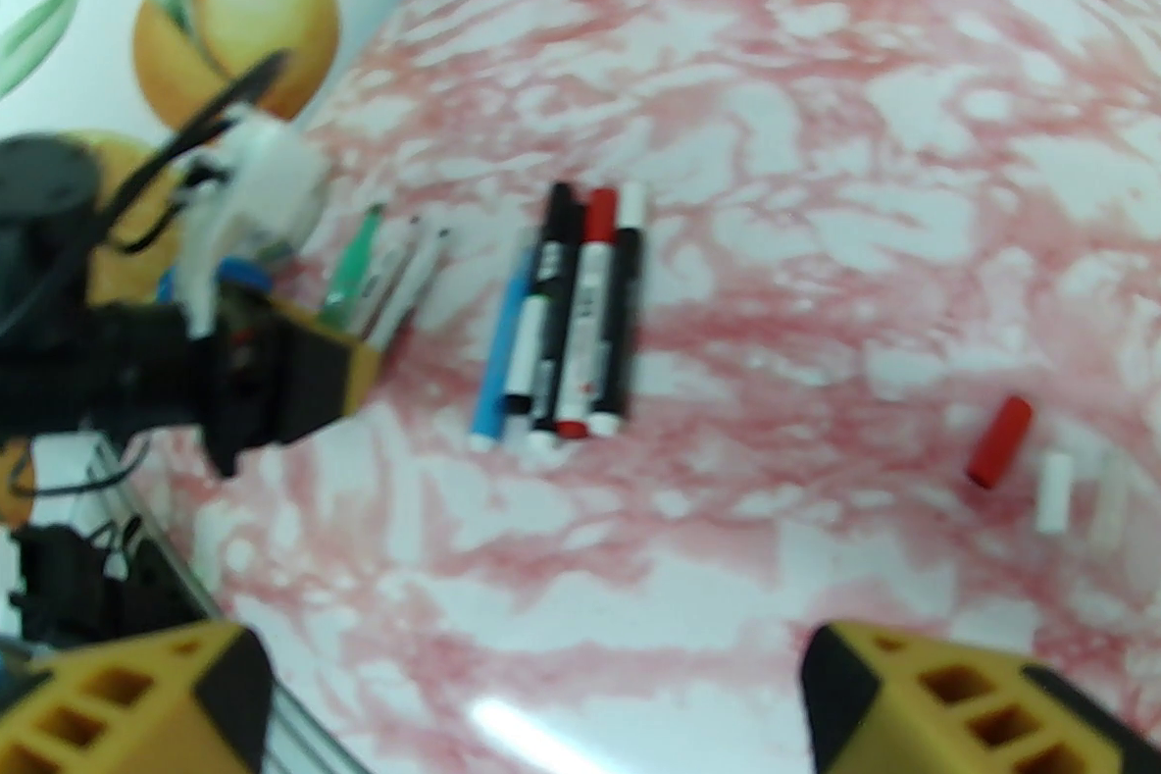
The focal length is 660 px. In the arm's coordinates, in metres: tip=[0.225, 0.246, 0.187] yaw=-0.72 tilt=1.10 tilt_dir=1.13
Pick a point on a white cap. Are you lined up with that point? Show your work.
White cap: pixel (634, 193)
Where the gripper would land, going straight down: (763, 684)
Error right in the image ≈ -0.029 m
Error up in the image ≈ 0.257 m
Image right, in the arm's axes = (cos(yaw), sin(yaw)) = (cos(-0.72), sin(-0.72)) = (0.752, -0.659)
Image up, in the arm's axes = (-sin(yaw), cos(yaw)) = (0.659, 0.752)
Move = error right × image right + error up × image up = -0.029 × (0.752, -0.659) + 0.257 × (0.659, 0.752) = (0.148, 0.212) m
New position = tip + move = (0.225, 0.246) + (0.148, 0.212) = (0.373, 0.458) m
Length of the move = √(0.148² + 0.212²) = 0.259 m
Lined up (within 0.02 m)? 0.259 ≥ 0.02, so no
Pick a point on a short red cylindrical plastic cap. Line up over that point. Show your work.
Short red cylindrical plastic cap: pixel (995, 451)
Where the gripper would land, going straight down: (763, 684)
Error right in the image ≈ 0.112 m
Error up in the image ≈ 0.070 m
Image right, in the arm's axes = (cos(yaw), sin(yaw)) = (cos(-0.72), sin(-0.72)) = (0.752, -0.659)
Image up, in the arm's axes = (-sin(yaw), cos(yaw)) = (0.659, 0.752)
Move = error right × image right + error up × image up = 0.112 × (0.752, -0.659) + 0.070 × (0.659, 0.752) = (0.130, -0.021) m
New position = tip + move = (0.225, 0.246) + (0.130, -0.021) = (0.355, 0.225) m
Length of the move = √(0.130² + (-0.021)²) = 0.132 m
Lined up before moving (within 0.02 m)? 0.132 ≥ 0.02, so no
